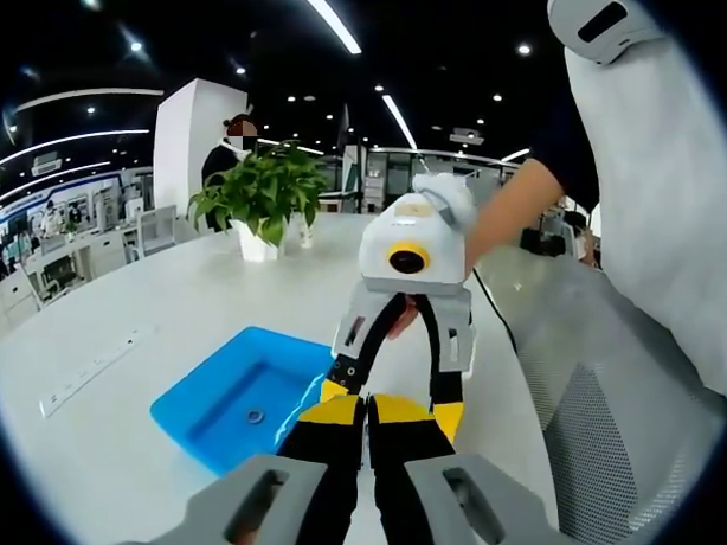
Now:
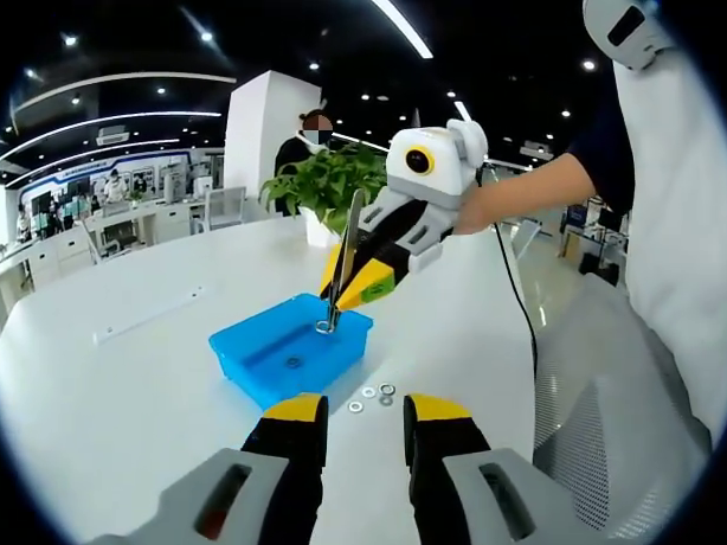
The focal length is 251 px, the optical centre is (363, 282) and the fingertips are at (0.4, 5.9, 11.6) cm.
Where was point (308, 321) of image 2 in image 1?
[260, 359]
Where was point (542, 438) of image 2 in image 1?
[545, 427]
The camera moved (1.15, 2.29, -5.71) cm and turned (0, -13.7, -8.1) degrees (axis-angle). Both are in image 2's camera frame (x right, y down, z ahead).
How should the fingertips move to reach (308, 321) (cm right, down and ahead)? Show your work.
Match in image 1: (260, 359)
Lens distortion: too large to triangulate
Depth ≈ 36.7 cm
Right of the camera ≈ -8.3 cm
Down from the camera ≈ 5.8 cm
Offset = (right, down, depth) − fingertips = (-8.3, 5.8, 36.7) − (0.4, 5.9, 11.6) = (-8.7, -0.1, 25.1) cm
Between the fingers? no
